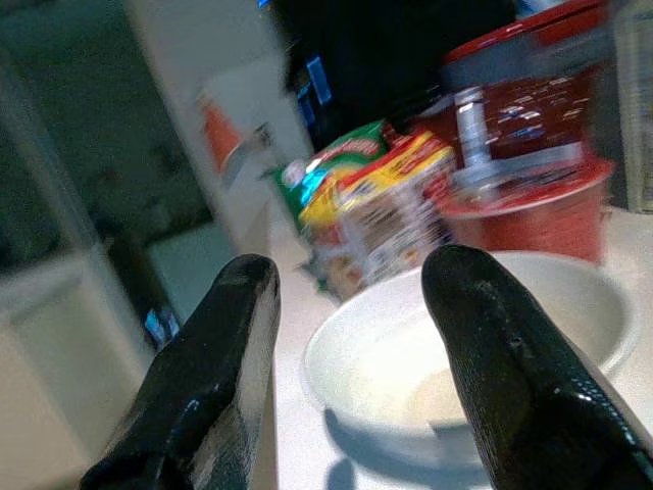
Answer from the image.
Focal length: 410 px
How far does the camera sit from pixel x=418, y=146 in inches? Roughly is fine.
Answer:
17 inches
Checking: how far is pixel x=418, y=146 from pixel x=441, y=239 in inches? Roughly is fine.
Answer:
4 inches
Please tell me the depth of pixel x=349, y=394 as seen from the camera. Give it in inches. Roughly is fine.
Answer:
9 inches
